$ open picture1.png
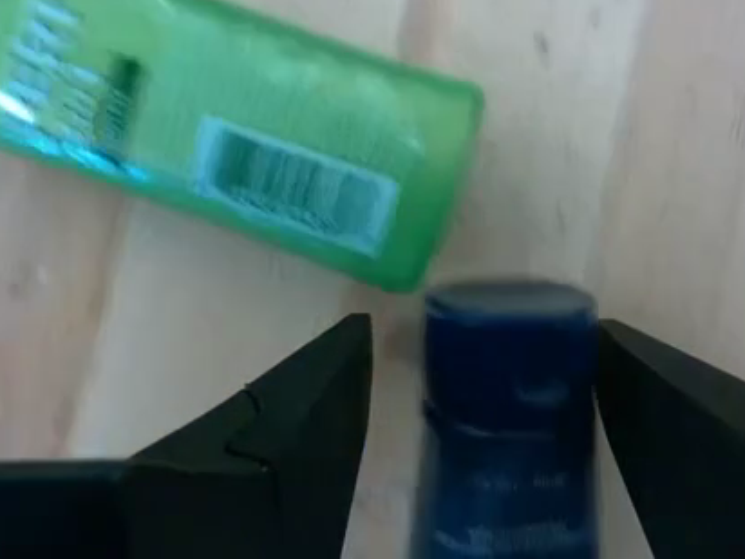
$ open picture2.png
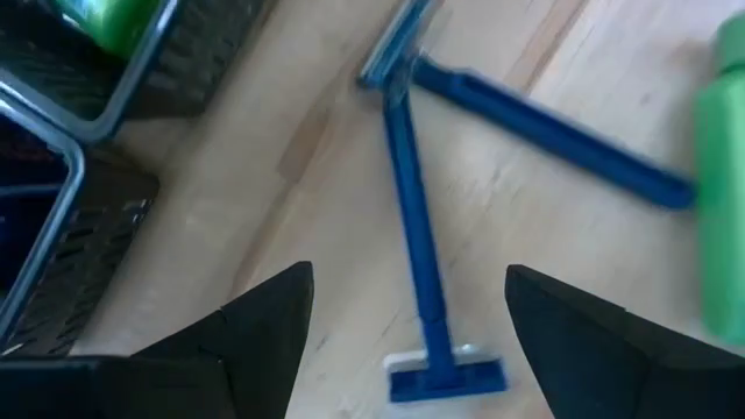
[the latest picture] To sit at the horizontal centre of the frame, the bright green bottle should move left.
